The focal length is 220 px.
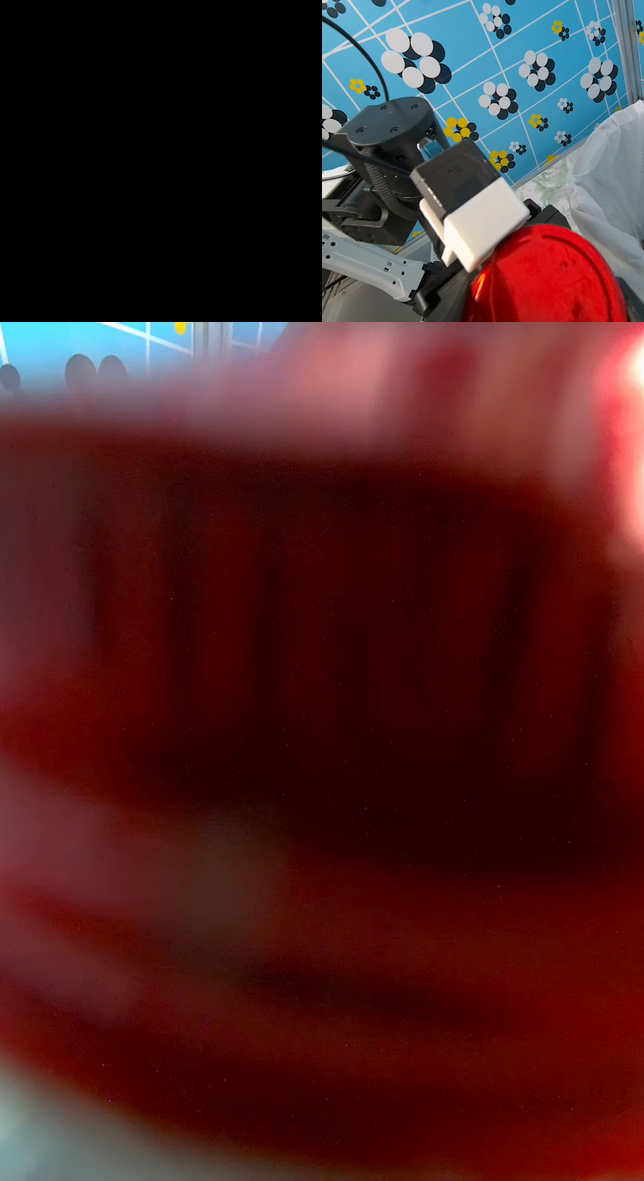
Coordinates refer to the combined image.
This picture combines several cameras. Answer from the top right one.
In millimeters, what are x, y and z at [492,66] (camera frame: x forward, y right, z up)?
(592, 32, 232)

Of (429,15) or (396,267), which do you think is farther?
(429,15)

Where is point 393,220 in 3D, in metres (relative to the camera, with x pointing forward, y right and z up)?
(0.232, -0.080, -0.053)

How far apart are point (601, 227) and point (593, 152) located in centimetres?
10.5

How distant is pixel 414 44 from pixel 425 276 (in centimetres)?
47.9

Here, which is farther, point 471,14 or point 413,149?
point 471,14

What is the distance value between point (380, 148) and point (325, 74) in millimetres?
508

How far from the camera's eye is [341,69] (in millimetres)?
570

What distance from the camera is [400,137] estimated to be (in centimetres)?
16.5

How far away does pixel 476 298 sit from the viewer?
0.243 ft

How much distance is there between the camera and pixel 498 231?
0.09 m

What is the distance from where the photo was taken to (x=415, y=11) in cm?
52.6

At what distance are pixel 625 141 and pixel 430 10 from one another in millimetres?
487

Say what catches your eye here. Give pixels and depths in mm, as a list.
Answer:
- lid (548, 300): 66 mm

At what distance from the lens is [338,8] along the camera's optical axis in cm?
51.9

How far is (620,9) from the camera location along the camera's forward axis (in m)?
0.54

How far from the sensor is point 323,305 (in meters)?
0.83

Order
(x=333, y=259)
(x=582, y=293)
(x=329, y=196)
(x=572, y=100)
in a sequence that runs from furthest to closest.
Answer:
(x=572, y=100), (x=333, y=259), (x=329, y=196), (x=582, y=293)
